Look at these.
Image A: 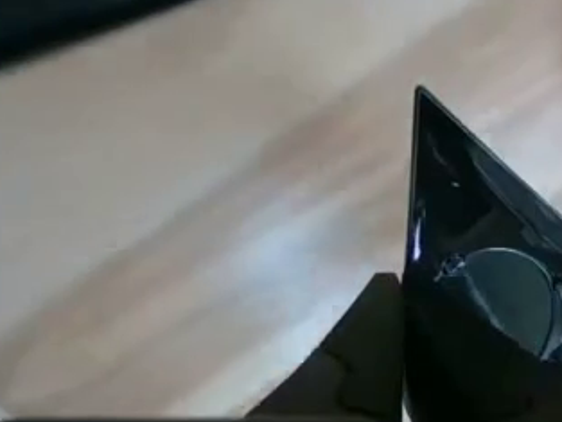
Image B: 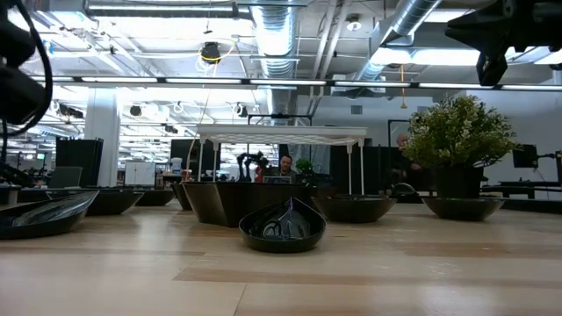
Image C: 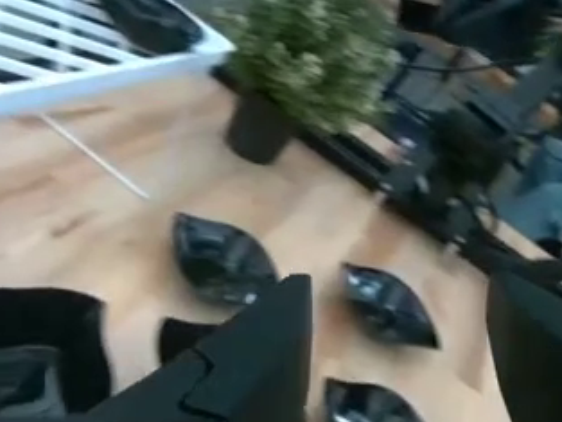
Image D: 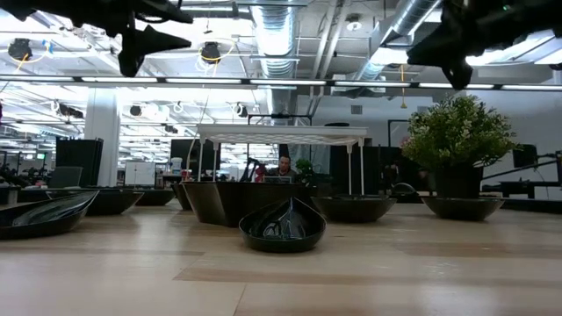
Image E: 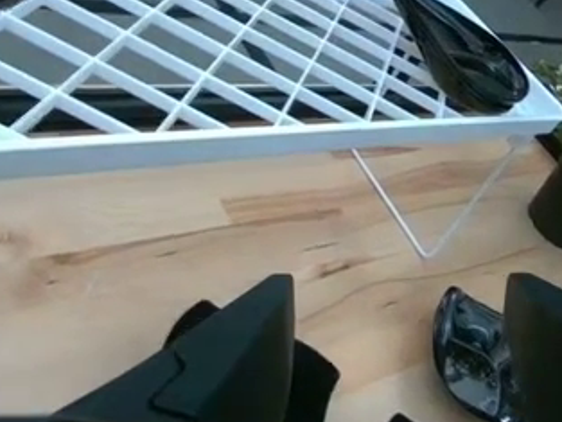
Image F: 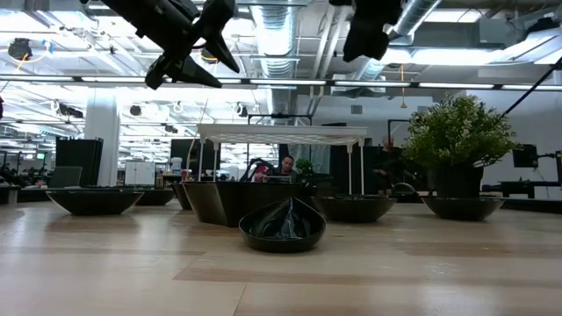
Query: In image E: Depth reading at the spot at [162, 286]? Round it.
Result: about 0.35 metres
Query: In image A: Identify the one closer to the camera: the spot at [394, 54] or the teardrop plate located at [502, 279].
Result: the teardrop plate located at [502, 279]
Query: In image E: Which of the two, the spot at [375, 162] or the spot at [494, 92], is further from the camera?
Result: the spot at [375, 162]
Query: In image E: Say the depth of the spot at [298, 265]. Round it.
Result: about 0.40 metres
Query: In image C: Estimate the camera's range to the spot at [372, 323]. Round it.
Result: about 0.51 metres
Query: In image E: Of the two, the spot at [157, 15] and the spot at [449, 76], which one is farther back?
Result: the spot at [449, 76]
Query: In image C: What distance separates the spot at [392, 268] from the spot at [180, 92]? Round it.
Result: about 0.32 metres
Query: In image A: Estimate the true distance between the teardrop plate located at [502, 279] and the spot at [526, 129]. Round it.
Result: about 0.10 metres
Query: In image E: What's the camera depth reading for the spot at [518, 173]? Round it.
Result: about 0.58 metres
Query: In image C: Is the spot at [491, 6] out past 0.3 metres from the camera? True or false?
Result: true
